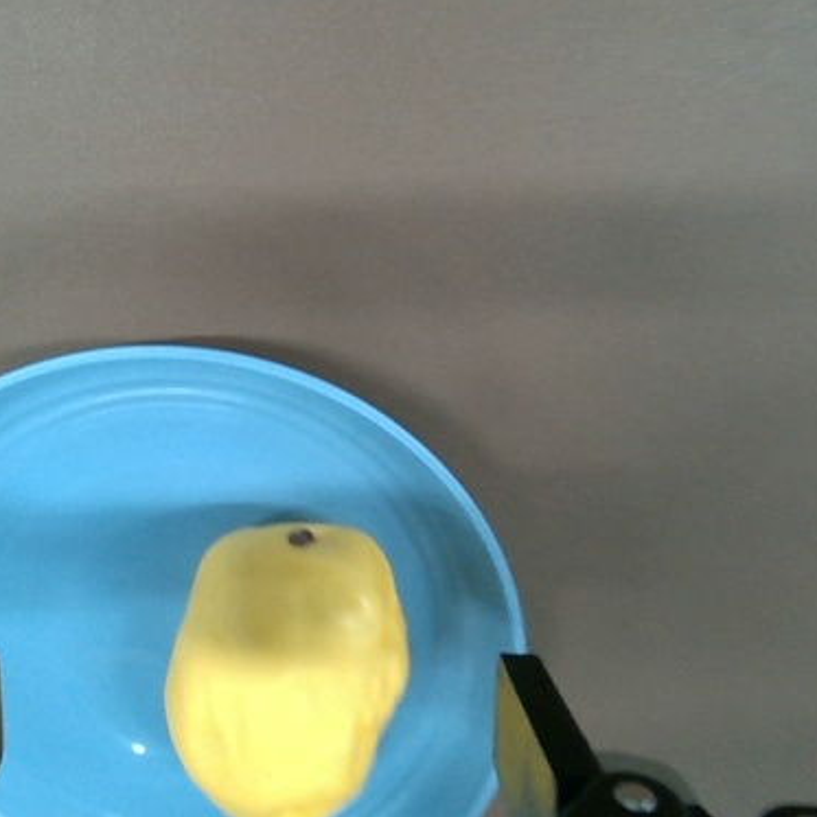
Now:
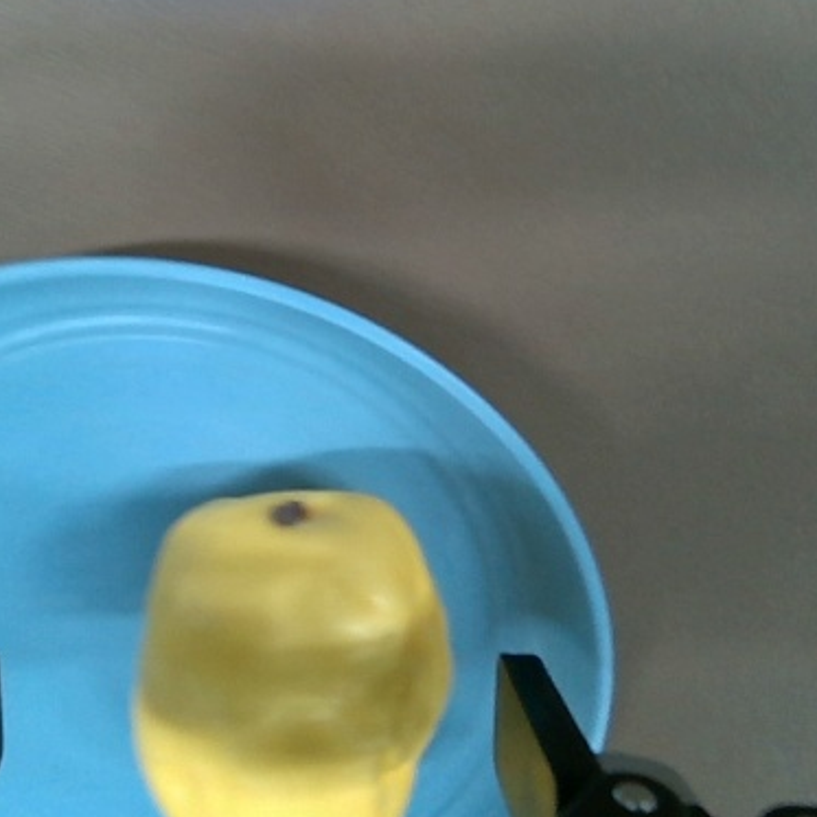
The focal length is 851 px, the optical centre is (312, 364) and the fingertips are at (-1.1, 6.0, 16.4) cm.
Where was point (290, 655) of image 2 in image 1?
[298, 639]
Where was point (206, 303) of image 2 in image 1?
[244, 381]
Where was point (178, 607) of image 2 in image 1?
[216, 602]
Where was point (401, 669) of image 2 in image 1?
[377, 652]
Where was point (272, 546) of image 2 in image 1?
[289, 560]
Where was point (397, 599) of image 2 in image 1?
[376, 600]
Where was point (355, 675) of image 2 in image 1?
[344, 655]
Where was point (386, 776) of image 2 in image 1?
[360, 734]
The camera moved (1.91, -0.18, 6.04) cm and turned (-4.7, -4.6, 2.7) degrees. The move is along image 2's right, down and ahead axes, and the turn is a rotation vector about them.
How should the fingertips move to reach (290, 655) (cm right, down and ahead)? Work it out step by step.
In image 1: (298, 639)
Lens distortion: small
Corrected for the turn = (298, 639) rotated by (4.7, 4.6, -2.7) degrees = (377, 563)
Parallax in y = 563 - 655 = -92 px
Pixels from centre = 563 - 364 = 199 px
Depth = (focal length · move down - pixels from centre · move ahead) / parallax = (851 · (-0.18) - 199 · 6.04) / (-92) = (-153.18 - 1201.96) / (-92) = -1355.14 / (-92) = 14.7 cm
Right of the camera = (x - centre x) · depth / focal length = (290 - 312) · 14.7 / 851 = -0.4 cm
Down from the camera = (y - centre y) · depth / focal length = (655 - 364) · 14.7 / 851 = 5.0 cm
From the fingertips = (right, down, depth) - fingertips = (-0.4, 5.0, 14.7) - (-1.1, 6.0, 16.4) = (0.7, -1.0, -1.7) cm
Is that point where the fingertips would close? maybe
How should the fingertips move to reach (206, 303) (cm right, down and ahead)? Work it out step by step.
In image 1: (244, 381)
Lens distortion: small
Corrected for the turn = (244, 381) rotated by (4.7, 4.6, -2.7) degrees = (312, 313)
Parallax in x = 312 - 206 = 106 px
Pixels from centre = 312 - 312 = 0 px
Depth = (focal length · move right - pixels from centre · move ahead) / parallax = (851 · 1.91 - 0 · 6.04) / 106 = (1625.41 - 0) / 106 = 1625.41 / 106 = 15.3 cm
Right of the camera = (x - centre x) · depth / focal length = (206 - 312) · 15.3 / 851 = -1.9 cm
Down from the camera = (y - centre y) · depth / focal length = (303 - 364) · 15.3 / 851 = -1.1 cm
From the fingertips = (right, down, depth) - fingertips = (-1.9, -1.1, 15.3) - (-1.1, 6.0, 16.4) = (-0.8, -7.1, -1.1) cm
Is that point where the fingertips would close? no
